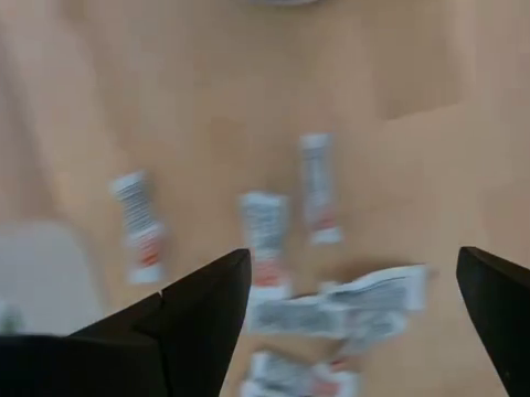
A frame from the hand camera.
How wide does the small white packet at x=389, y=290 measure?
Measured across, the small white packet at x=389, y=290 comes to 2.3 centimeters.
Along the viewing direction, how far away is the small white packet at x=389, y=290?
The small white packet at x=389, y=290 sits 20.6 centimeters from the camera.
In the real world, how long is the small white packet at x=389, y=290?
The estimate for the length of the small white packet at x=389, y=290 is 6.0 centimeters.
